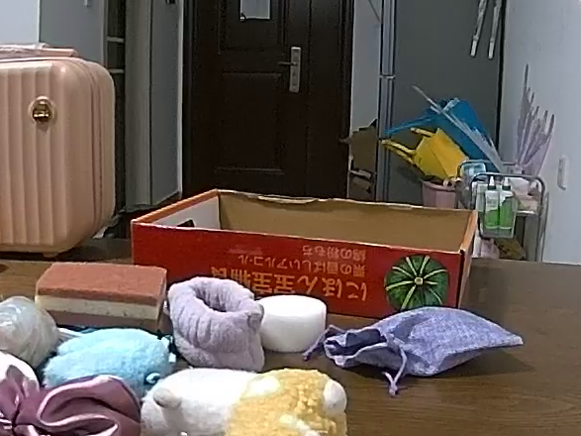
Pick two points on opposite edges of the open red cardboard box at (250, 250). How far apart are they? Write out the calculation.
Real size ~ 33.0 cm
Edge pixels: (130, 241), (472, 268)
Size in pixels = sqrt((472 - 130)**2 + (268 - 241)**2) = 343 px
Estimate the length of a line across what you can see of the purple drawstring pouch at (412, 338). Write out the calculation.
Real size ~ 5.3 cm
Edge pixels: (405, 312), (423, 377)
Size in pixels = sqrt((423 - 405)**2 + (377 - 312)**2) = 67 px
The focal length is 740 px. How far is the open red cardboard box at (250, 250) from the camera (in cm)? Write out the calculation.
Distance = focal length * real size / size in pixels = 740 * 33.0 / 343 = 71.2 cm
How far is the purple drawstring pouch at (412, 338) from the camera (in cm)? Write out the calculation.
Distance = focal length * real size / size in pixels = 740 * 5.3 / 67 = 58.5 cm
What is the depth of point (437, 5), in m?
3.09
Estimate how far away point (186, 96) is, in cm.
504.5
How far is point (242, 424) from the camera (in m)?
0.37
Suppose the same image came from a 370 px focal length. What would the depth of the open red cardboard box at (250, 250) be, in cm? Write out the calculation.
Distance = focal length * real size / size in pixels = 370 * 33.0 / 343 = 35.6 cm
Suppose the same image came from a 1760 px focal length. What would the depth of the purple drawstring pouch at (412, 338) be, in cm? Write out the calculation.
Distance = focal length * real size / size in pixels = 1760 * 5.3 / 67 = 139.2 cm
